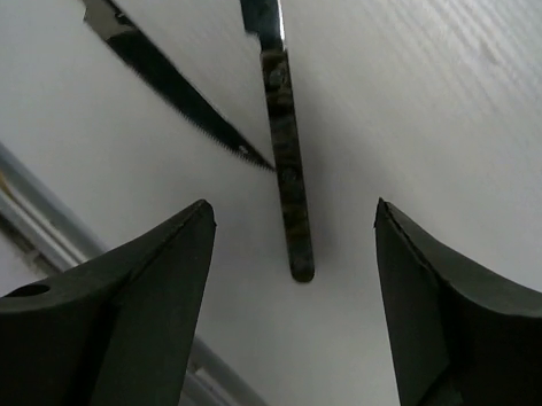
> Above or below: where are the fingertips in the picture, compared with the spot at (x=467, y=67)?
Below.
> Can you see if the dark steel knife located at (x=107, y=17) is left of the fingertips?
Yes.
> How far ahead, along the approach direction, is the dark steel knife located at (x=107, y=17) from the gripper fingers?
About 101 mm.
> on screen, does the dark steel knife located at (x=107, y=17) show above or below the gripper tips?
Above.
